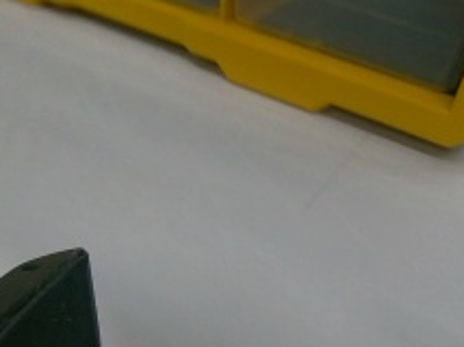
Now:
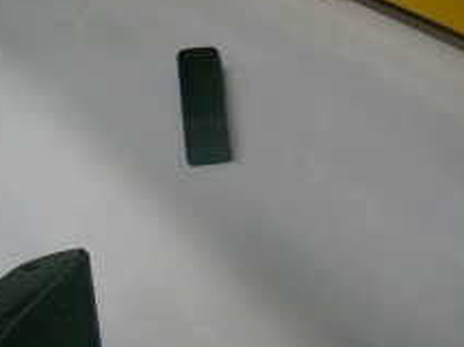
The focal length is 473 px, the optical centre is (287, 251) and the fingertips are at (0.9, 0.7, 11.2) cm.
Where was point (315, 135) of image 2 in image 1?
[28, 118]
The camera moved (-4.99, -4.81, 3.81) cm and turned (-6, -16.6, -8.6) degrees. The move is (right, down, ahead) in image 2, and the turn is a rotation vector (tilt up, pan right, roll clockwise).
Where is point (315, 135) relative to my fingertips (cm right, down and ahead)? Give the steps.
Match in image 1: (28, 118)
Lens distortion: small
Corrected for the turn = (28, 118) rotated by (6, 16.6, 8.6) degrees = (203, 54)
Disparity in x = 203 − 315 = -112 px
Pixels from centre = 203 − 287 = -84 px
Depth = (focal length × move right − pixels from centre × move ahead) ÷ disparity = (473 × (-4.99) − (-84) × 3.81) ÷ (-112) = (-2360.27 − (-320.04)) ÷ (-112) = -2040.23 ÷ (-112) = 18.2 cm
Right of the camera = (x − centre x) × depth ÷ focal length = (315 − 287) × 18.2 ÷ 473 = 1.1 cm
Down from the camera = (y − centre y) × depth ÷ focal length = (135 − 251) × 18.2 ÷ 473 = -4.5 cm
Offset = (right, down, depth) − fingertips = (1.1, -4.5, 18.2) − (0.9, 0.7, 11.2) = (0.2, -5.2, 7.0) cm
Between the fingers? no
